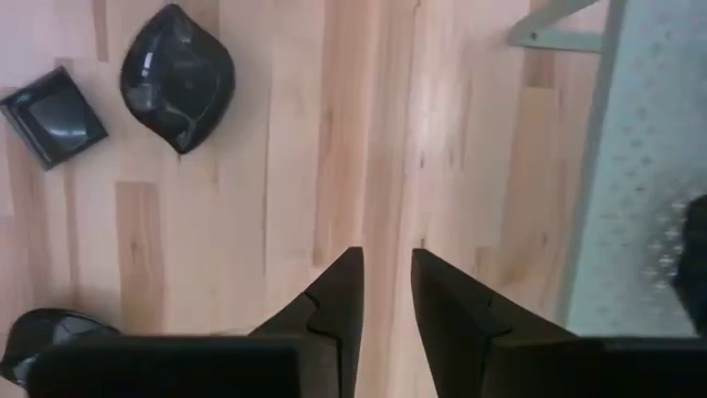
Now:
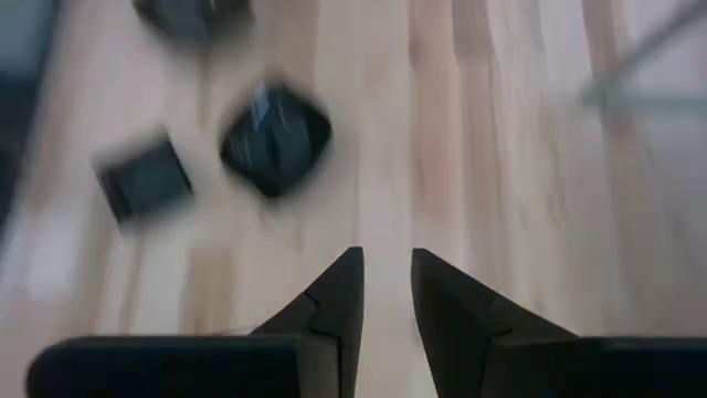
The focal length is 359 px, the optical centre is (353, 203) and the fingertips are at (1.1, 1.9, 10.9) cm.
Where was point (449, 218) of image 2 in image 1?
[352, 166]
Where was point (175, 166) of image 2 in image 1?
[83, 107]
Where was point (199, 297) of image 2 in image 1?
[131, 223]
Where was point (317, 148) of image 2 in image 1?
[224, 90]
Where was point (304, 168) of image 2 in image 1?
[216, 114]
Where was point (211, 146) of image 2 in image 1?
[115, 80]
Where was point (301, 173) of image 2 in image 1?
[213, 119]
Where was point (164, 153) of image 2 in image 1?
[68, 93]
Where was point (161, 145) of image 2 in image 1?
[64, 86]
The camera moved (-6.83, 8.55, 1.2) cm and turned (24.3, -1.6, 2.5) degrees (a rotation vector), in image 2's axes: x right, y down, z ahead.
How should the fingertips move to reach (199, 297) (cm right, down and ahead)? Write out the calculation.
Same point in image 1: (131, 223)
Lens distortion: small
With the camera's turn undone = (131, 223) rotated by (-24.3, 1.6, -2.5) degrees = (122, 399)
Disparity in y = 399 - 297 = 102 px
Pixels from centre = 399 - 203 = 196 px
Depth = (focal length * move down - pixels from centre * move ahead) / disparity = (359 * 8.55 - 196 * 1.2) / 102 = (3069.45 - 235.2) / 102 = 2834.25 / 102 = 27.8 cm
Right of the camera = (x - centre x) * depth / focal length = (199 - 353) * 27.8 / 359 = -11.9 cm
Down from the camera = (y - centre y) * depth / focal length = (297 - 203) * 27.8 / 359 = 7.3 cm
Offset = (right, down, depth) - fingertips = (-11.9, 7.3, 27.8) - (1.1, 1.9, 10.9) = (-13.0, 5.4, 16.9) cm
Between the fingers? no
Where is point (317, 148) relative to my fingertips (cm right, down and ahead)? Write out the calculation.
Same point in image 1: (224, 90)
Lens distortion: small
With the camera's turn undone = (224, 90) rotated by (-24.3, 1.6, -2.5) degrees = (238, 251)
Disparity in y = 251 - 148 = 103 px
Pixels from centre = 251 - 203 = 48 px
Depth = (focal length * move down - pixels from centre * move ahead) / disparity = (359 * 8.55 - 48 * 1.2) / 103 = (3069.45 - 57.6) / 103 = 3011.85 / 103 = 29.2 cm
Right of the camera = (x - centre x) * depth / focal length = (317 - 353) * 29.2 / 359 = -2.9 cm
Down from the camera = (y - centre y) * depth / focal length = (148 - 203) * 29.2 / 359 = -4.5 cm
Offset = (right, down, depth) - fingertips = (-2.9, -4.5, 29.2) - (1.1, 1.9, 10.9) = (-4.0, -6.4, 18.3) cm
Between the fingers? no
